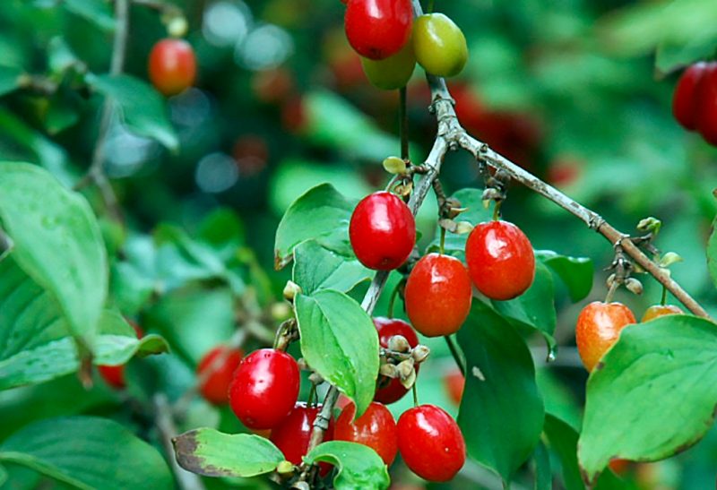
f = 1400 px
- More than 3.4 cm wide: is that true of the green leaf located at [497, 392]? Write 1 for yes and 0 for no.
- 0
- More than 3 cm wide: is that true of the cornelian cherry fruit located at [438, 295]? Write 1 for yes and 0 for no.
- 0
- More than 2.1 cm wide: is that true of the green unripe berry located at [439, 45]? Write 1 for yes and 0 for no.
- 0
- How far back from the lens is the cornelian cherry fruit located at [438, 295], in centimeters? Tell me briefly.
- The range from the camera to the cornelian cherry fruit located at [438, 295] is 27.5 cm.
